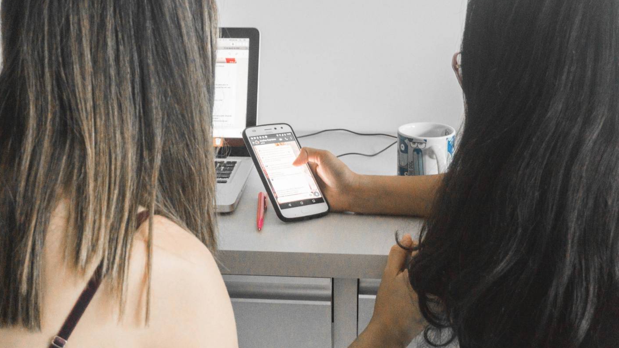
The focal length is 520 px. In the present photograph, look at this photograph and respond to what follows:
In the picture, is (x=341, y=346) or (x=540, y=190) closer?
(x=540, y=190)

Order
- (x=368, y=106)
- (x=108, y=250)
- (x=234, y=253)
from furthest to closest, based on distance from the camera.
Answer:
(x=368, y=106), (x=234, y=253), (x=108, y=250)

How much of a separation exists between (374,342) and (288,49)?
0.81 meters

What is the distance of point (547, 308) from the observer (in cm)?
50

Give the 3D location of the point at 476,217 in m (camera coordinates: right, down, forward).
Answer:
(0.18, 0.05, 0.54)

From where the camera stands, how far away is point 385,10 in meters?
1.22

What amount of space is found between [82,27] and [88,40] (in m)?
0.01

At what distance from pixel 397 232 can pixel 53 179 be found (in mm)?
448

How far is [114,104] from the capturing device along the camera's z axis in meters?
0.47

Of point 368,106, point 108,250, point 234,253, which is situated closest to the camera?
point 108,250

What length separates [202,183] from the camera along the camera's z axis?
2.00ft

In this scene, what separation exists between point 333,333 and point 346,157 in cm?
41

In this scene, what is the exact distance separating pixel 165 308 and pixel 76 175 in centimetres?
14

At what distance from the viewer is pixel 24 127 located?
46cm

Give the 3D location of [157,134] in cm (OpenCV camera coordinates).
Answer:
(-15, -4, 50)

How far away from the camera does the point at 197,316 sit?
0.49 meters

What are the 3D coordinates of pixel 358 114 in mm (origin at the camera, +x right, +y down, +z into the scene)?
(123, -150, 1306)

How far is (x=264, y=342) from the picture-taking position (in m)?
0.87

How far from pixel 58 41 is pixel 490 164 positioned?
16.7 inches

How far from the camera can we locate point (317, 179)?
2.94ft

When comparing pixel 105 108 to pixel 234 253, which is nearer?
pixel 105 108

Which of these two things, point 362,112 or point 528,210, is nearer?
point 528,210

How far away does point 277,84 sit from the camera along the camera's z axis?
1306 mm
